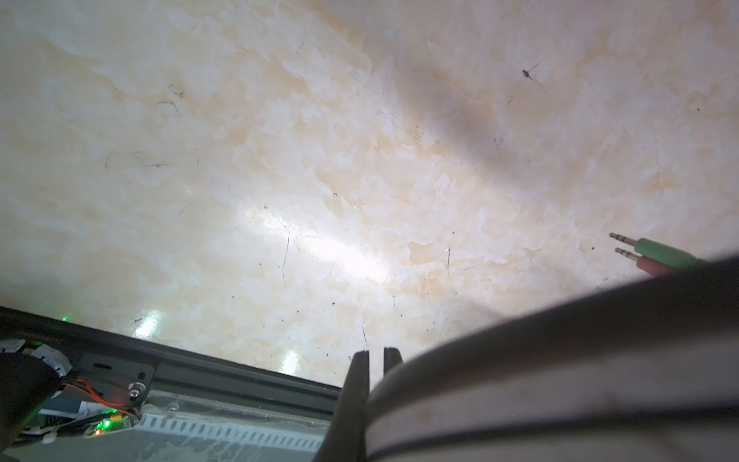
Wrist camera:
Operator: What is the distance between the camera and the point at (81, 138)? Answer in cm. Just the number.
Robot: 19.7
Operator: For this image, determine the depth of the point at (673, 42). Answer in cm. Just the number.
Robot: 25.5
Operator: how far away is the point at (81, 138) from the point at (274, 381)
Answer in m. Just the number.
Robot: 0.301
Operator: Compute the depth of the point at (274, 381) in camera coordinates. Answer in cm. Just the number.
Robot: 33.1
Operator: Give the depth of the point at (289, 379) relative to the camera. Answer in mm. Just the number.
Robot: 337
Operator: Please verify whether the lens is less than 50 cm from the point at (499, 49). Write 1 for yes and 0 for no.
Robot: 1
